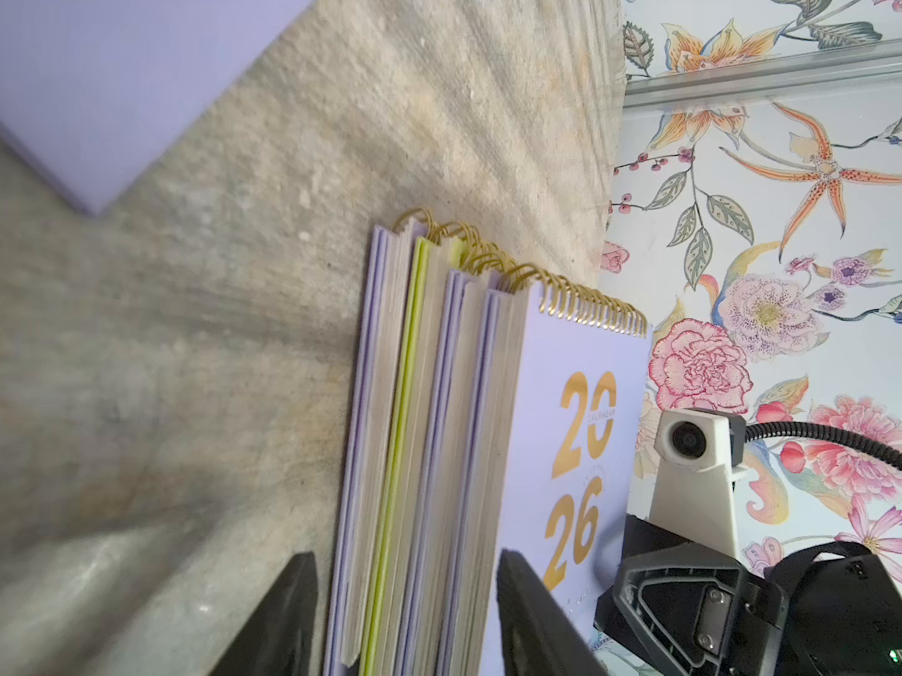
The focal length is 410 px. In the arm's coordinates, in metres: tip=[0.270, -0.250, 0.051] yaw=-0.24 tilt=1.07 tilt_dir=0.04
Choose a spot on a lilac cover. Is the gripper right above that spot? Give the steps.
Lilac cover: at (89, 69)
Spot straight below the gripper: (282, 519)
Offset right in the picture ~ -0.033 m
Offset up in the picture ~ 0.096 m
Picture right, in the arm's axes = (cos(yaw), sin(yaw)) = (cos(-0.24), sin(-0.24)) = (0.971, -0.238)
Picture up, in the arm's axes = (-sin(yaw), cos(yaw)) = (0.238, 0.971)
Move = offset right * picture right + offset up * picture up = -0.033 * (0.971, -0.238) + 0.096 * (0.238, 0.971) = (-0.009, 0.101) m
Target = tip + move = (0.270, -0.250) + (-0.009, 0.101) = (0.261, -0.149) m
Length of the move = sqrt((-0.009)**2 + 0.101**2) = 0.101 m
Lined up (within 0.02 m)? 0.101 >= 0.02, so no
